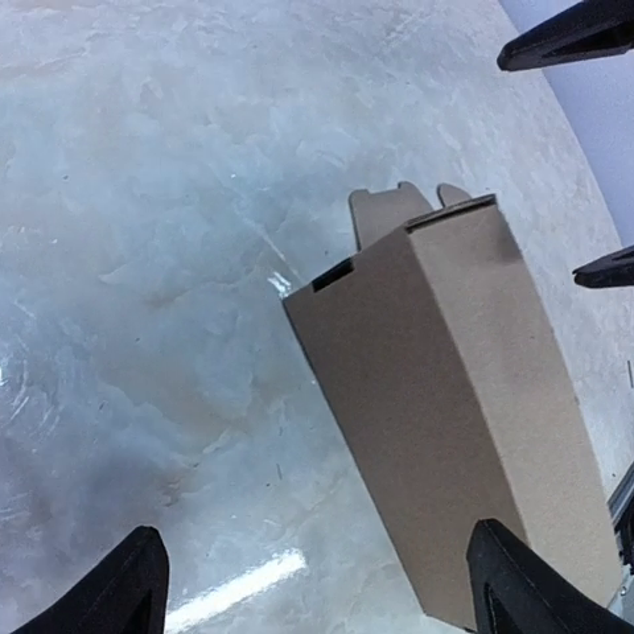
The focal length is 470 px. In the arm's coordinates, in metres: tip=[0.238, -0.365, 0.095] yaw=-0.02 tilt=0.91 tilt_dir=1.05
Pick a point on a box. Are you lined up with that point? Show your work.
Box: at (424, 333)
Where the gripper would land if lowered vertically: (193, 511)
Gap right in the image ~ 0.048 m
Gap up in the image ~ 0.058 m
Image right, in the arm's axes = (cos(yaw), sin(yaw)) = (cos(-0.02), sin(-0.02)) = (1.000, -0.020)
Image up, in the arm's axes = (-sin(yaw), cos(yaw)) = (0.020, 1.000)
Move = gap right * image right + gap up * image up = 0.048 * (1.000, -0.020) + 0.058 * (0.020, 1.000) = (0.049, 0.057) m
Goal = tip + move = (0.238, -0.365) + (0.049, 0.057) = (0.287, -0.308) m
Length of the move = sqrt(0.049**2 + 0.057**2) = 0.075 m
Lined up (within 0.02 m)? 0.075 >= 0.02, so no
